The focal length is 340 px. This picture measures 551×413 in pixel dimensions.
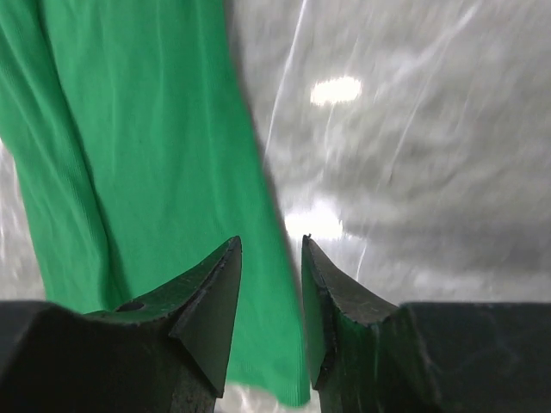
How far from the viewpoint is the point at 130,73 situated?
0.239 m

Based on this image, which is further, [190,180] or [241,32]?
[190,180]

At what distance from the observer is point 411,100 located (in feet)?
0.562

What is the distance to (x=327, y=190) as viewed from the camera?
199mm

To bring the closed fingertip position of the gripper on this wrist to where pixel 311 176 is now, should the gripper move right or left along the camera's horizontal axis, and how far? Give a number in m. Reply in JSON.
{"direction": "right", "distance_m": 0.022}

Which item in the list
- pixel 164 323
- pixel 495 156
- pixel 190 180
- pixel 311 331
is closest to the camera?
pixel 164 323

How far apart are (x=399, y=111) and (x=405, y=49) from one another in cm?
3.0

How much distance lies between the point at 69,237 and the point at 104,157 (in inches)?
3.82

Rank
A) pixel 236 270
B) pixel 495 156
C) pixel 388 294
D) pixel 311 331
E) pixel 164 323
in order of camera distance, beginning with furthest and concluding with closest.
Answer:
pixel 388 294, pixel 495 156, pixel 236 270, pixel 311 331, pixel 164 323

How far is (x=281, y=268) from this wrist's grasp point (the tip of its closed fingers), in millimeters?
72

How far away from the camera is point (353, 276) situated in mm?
204

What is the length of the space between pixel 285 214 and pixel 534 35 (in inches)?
5.93

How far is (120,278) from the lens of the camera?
285 mm

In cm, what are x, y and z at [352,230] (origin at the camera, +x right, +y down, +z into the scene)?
(4.1, 1.5, 19.8)

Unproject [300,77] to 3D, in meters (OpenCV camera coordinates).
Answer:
(0.010, -0.073, 0.192)

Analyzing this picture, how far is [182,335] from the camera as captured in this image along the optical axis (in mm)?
69

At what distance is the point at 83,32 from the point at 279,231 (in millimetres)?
207

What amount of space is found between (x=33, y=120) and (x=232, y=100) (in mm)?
191

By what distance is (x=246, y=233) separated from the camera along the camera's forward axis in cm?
22.5

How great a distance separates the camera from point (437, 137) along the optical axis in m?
0.170

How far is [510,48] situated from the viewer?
0.494 ft

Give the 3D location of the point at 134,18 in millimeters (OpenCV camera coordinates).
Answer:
(-100, -126, 227)

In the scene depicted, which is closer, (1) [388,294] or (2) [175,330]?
(2) [175,330]

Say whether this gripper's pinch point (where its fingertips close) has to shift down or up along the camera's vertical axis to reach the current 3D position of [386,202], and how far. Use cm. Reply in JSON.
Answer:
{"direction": "up", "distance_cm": 2.0}

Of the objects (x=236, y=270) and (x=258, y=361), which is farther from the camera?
(x=258, y=361)

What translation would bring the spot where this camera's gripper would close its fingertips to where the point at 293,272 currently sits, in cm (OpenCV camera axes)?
(1.2, 2.5, 7.1)

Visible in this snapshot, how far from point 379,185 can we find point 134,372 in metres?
0.158
